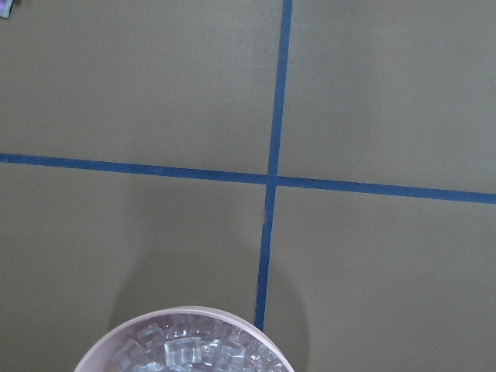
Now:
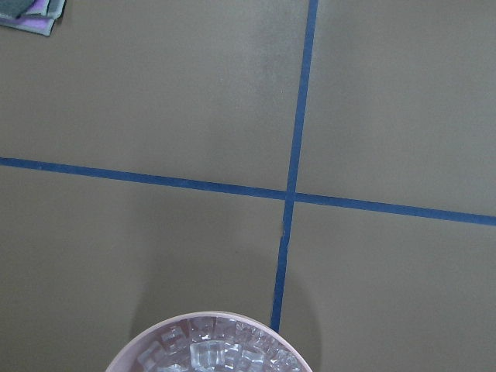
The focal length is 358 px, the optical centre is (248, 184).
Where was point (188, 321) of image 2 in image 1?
[162, 318]
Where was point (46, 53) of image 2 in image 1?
[7, 36]
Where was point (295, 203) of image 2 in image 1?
[277, 187]
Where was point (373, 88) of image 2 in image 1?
[358, 59]
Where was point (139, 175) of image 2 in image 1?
[110, 164]
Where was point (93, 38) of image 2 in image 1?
[55, 18]
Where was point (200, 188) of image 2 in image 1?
[175, 175]
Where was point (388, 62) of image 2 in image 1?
[374, 29]
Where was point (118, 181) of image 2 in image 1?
[89, 171]
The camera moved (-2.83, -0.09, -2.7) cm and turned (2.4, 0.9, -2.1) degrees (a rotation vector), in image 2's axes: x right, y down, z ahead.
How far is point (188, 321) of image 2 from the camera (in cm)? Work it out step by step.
Same point in image 1: (162, 318)
Lens distortion: small
With the camera's turn undone = (162, 318) rotated by (-2.4, -0.9, 2.1) degrees = (149, 333)
Disparity in x = 149 − 188 = -39 px
Pixels from centre = 149 − 248 = -99 px
Depth = (focal length × move right − pixels from centre × move ahead) / disparity = (358 × (-2.83) − (-99) × (-2.7)) / (-39) = (-1013.14 − 267.3) / (-39) = -1280.44 / (-39) = 32.8 cm
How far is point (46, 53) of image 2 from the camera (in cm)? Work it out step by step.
Same point in image 1: (7, 36)
Lens distortion: small
With the camera's turn undone = (7, 36) rotated by (-2.4, -0.9, 2.1) degrees = (8, 43)
Disparity in x = 8 − 46 = -38 px
Pixels from centre = 8 − 248 = -240 px
Depth = (focal length × move right − pixels from centre × move ahead) / disparity = (358 × (-2.83) − (-240) × (-2.7)) / (-38) = (-1013.14 − 648) / (-38) = -1661.14 / (-38) = 43.7 cm
